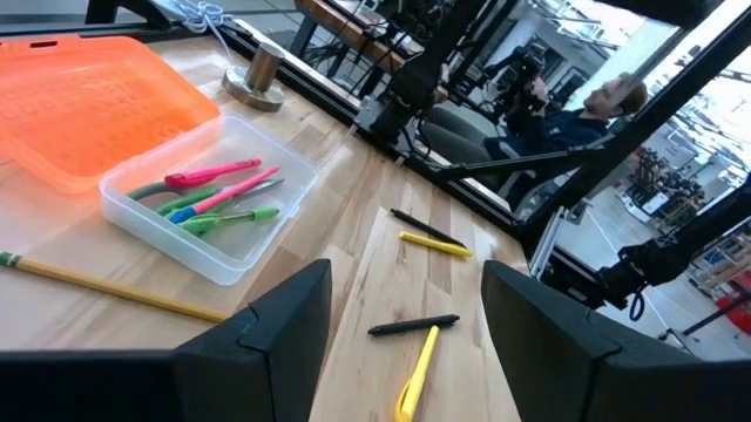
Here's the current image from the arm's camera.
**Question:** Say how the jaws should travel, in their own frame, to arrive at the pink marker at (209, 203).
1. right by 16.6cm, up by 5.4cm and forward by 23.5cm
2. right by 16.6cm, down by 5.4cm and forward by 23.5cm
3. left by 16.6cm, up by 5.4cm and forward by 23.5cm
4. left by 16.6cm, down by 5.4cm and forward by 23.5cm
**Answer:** 4

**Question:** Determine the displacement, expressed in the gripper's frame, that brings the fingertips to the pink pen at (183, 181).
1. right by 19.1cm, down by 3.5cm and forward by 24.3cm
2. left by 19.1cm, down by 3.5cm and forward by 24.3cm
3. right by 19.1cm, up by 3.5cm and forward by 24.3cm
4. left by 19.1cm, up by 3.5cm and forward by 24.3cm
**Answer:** 2

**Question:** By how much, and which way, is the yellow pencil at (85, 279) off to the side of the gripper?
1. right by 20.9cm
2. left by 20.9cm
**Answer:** 2

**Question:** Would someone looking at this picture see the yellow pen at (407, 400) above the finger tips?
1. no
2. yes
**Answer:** 1

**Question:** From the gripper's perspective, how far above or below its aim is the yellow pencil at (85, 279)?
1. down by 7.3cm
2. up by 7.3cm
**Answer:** 1

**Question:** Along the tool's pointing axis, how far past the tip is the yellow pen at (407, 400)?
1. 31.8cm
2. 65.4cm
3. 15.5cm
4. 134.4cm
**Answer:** 3

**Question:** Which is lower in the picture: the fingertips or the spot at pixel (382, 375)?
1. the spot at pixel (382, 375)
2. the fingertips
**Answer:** 1

